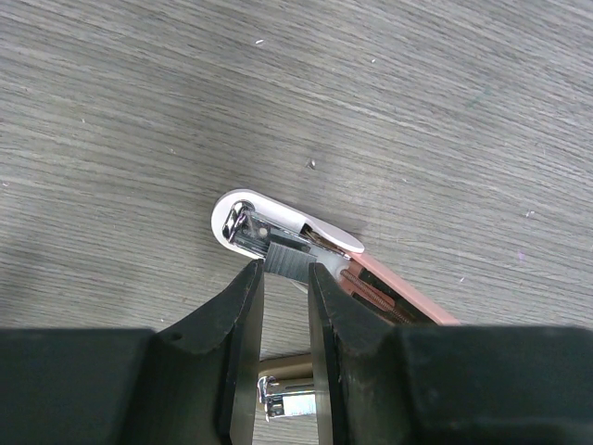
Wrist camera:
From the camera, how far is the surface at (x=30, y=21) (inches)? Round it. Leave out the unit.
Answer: 5
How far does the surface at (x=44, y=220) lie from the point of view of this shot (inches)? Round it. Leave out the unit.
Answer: 6
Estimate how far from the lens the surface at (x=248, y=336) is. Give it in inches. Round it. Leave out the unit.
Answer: 4
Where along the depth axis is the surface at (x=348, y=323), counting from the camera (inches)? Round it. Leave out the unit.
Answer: 3
